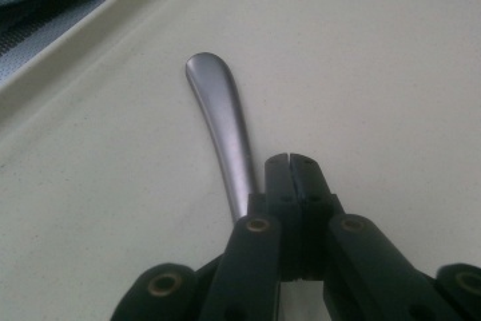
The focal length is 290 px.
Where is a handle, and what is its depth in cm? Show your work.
Position in the image: (221, 114)
Opposite edges: (212, 138), (245, 128)
Span in the image = √((245 - 212)² + (138 - 128)²) = 34 px
Real span ≈ 1.3 cm
Distance = focal length · real span / span in the image = 290 · 1.3 / 34 = 11.1 cm
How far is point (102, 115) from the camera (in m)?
0.12
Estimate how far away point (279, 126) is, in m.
0.12
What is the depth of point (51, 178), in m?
0.11
